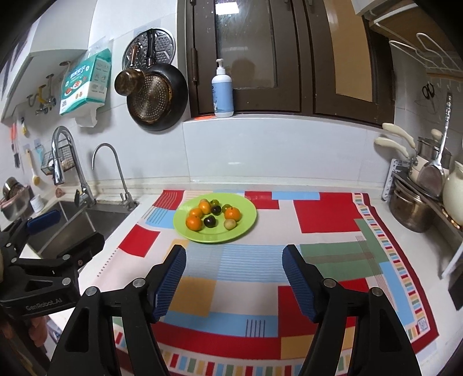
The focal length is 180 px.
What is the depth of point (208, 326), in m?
0.221
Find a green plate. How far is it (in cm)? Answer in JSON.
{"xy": [246, 223], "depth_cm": 42.4}
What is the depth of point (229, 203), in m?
0.516
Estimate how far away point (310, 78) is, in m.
0.426
